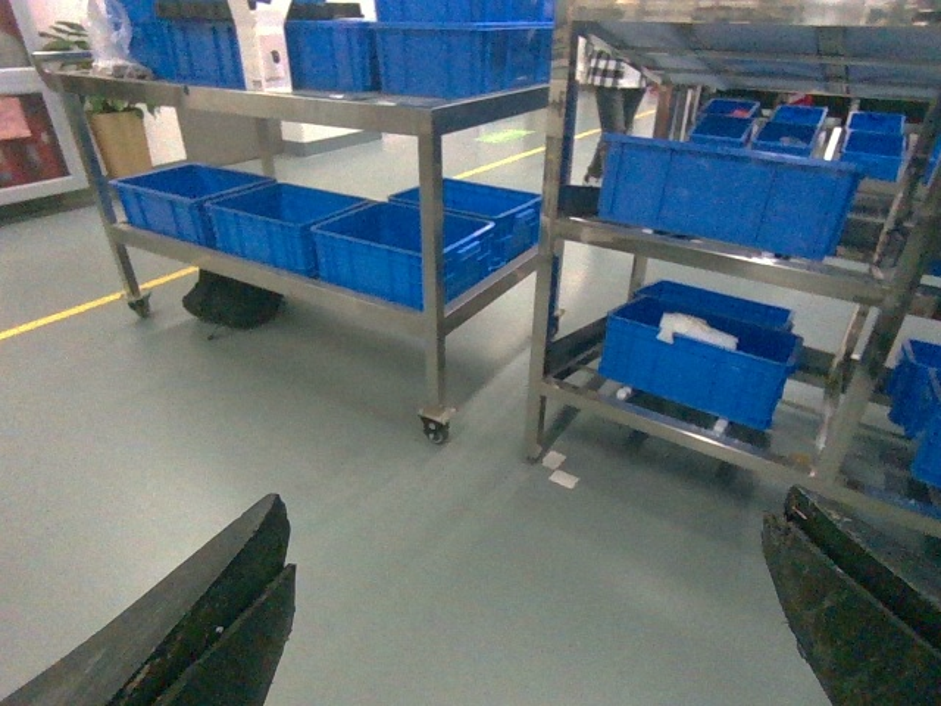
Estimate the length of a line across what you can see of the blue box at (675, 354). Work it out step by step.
True span ~ 40.8 cm
Opposite edges: (606, 337), (784, 383)
Span in pixels = sqrt((784 - 606)**2 + (383 - 337)**2) = 184 px
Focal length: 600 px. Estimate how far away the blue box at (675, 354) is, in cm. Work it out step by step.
Distance = focal length * true span / span in pixels = 600 * 40.8 / 184 = 133.0 cm
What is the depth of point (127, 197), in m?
2.050
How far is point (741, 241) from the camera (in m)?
1.143
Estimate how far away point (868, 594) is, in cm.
8.0
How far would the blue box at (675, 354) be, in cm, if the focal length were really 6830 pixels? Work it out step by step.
Distance = focal length * true span / span in pixels = 6830 * 40.8 / 184 = 1514.5 cm
